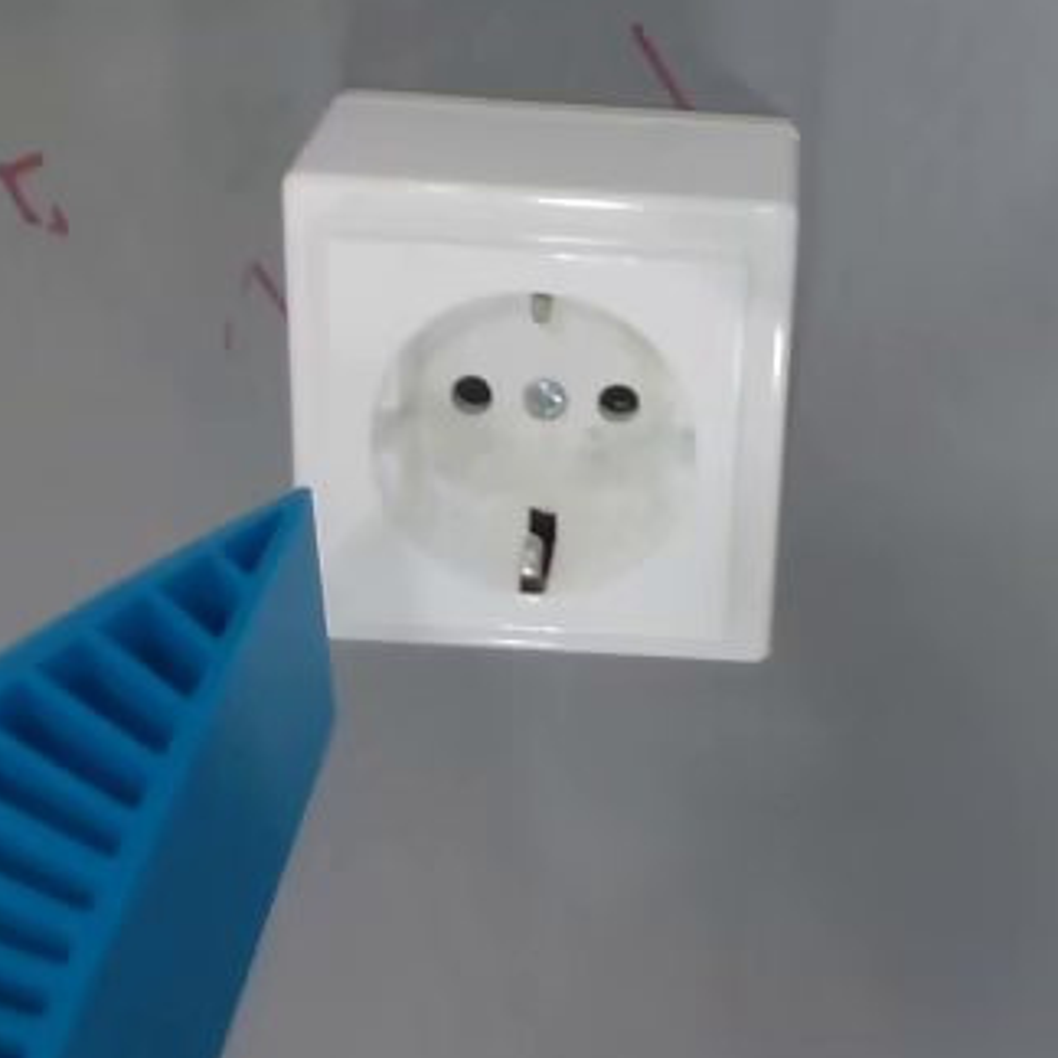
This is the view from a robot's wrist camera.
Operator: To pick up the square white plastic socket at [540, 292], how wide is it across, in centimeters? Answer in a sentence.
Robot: The estimated width of the square white plastic socket at [540, 292] is 6.0cm.
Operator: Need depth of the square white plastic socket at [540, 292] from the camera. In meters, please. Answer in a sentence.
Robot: In this image, the depth of the square white plastic socket at [540, 292] is roughly 0.236m.
